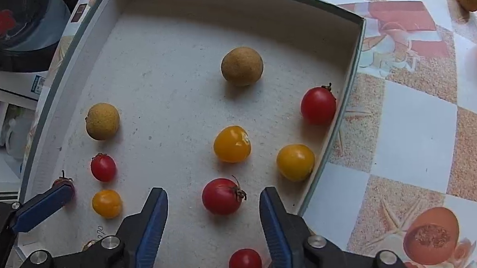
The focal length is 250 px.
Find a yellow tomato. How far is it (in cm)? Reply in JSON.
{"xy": [230, 144], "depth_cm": 14.2}
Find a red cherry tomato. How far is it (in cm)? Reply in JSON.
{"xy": [246, 260], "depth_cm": 13.1}
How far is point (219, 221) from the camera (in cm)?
15.4
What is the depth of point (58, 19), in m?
0.631
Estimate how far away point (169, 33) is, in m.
0.189
